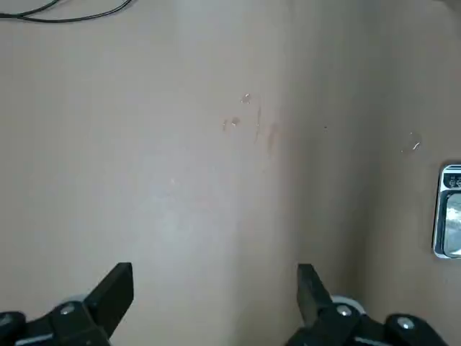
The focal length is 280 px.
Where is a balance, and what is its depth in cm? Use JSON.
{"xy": [450, 213], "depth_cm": 58.3}
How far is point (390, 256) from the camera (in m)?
0.622
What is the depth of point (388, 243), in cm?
61.9
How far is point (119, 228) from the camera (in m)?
0.633
